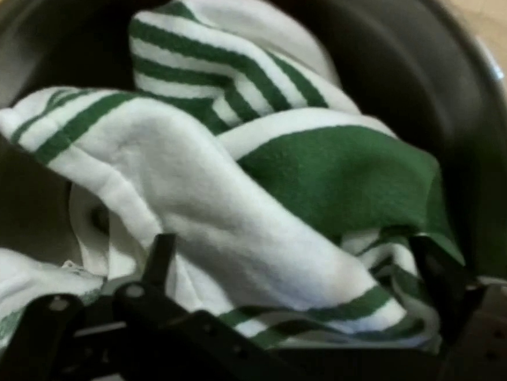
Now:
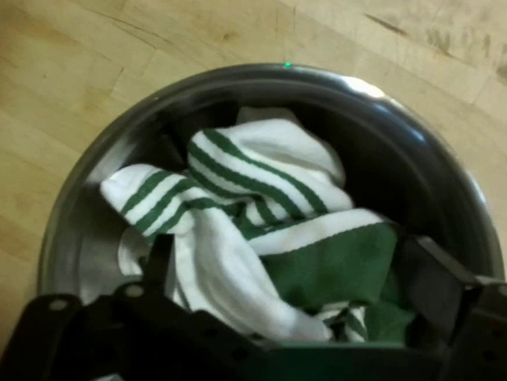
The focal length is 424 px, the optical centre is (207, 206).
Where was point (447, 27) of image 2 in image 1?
out of view
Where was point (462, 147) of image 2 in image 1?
hidden
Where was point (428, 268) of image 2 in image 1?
on the gripper
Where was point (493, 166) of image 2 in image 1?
out of view
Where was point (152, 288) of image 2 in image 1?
on the gripper
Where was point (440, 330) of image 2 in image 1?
on the gripper
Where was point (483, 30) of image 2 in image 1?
out of view
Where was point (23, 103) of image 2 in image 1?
out of view
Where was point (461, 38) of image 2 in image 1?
out of view
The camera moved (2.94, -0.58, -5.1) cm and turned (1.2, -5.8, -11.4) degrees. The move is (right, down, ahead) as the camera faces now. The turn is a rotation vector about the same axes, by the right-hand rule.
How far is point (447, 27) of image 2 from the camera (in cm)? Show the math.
Match in image 1: out of view, so can't triangulate
Depth ~ 29.6 cm
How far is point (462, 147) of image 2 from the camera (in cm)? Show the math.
Match in image 1: hidden, so can't triangulate
Depth ~ 30.1 cm
